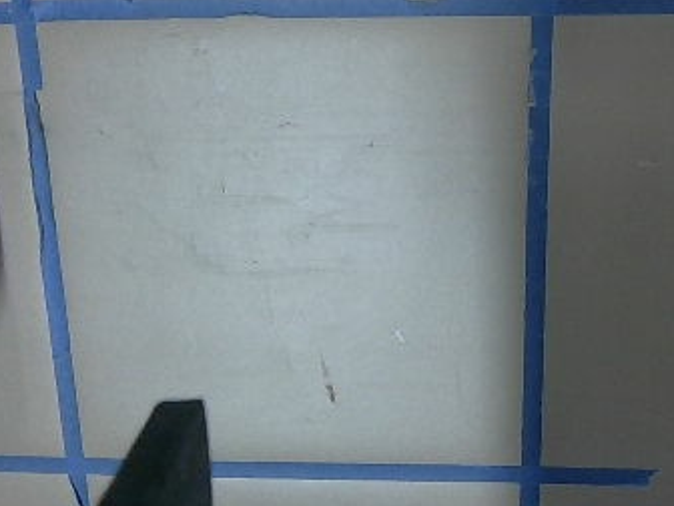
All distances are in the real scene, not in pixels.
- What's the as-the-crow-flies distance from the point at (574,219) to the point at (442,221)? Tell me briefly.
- Close to 6.2 cm.
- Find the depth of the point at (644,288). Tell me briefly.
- Maybe 43.8 cm.
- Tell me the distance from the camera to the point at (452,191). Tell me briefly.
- 43.6 cm from the camera.
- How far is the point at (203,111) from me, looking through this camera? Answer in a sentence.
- Its depth is about 44.0 cm.
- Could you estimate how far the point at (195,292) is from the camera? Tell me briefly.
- Close to 47.1 cm.
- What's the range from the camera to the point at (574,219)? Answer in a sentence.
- The camera is 43.2 cm from the point at (574,219).
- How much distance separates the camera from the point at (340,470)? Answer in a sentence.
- The point at (340,470) sits about 49.3 cm away.
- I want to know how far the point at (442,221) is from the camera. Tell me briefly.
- Roughly 44.1 cm from the viewpoint.
